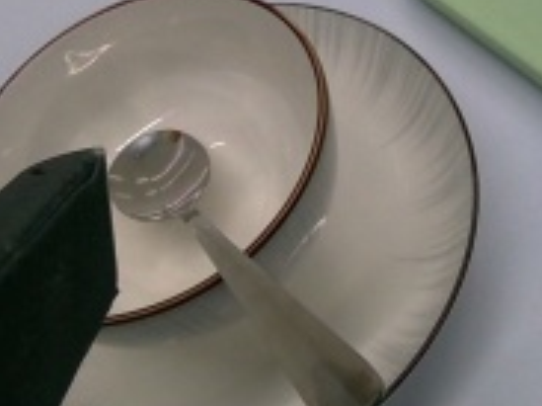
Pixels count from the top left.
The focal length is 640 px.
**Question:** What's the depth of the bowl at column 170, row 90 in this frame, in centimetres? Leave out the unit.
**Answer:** 22.2

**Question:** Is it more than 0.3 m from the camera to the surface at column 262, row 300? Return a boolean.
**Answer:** False

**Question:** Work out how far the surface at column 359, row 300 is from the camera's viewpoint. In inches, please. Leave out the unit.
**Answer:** 8.2

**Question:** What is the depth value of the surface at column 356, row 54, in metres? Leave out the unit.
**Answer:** 0.235

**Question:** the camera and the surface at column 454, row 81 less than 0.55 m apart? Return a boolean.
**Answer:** True

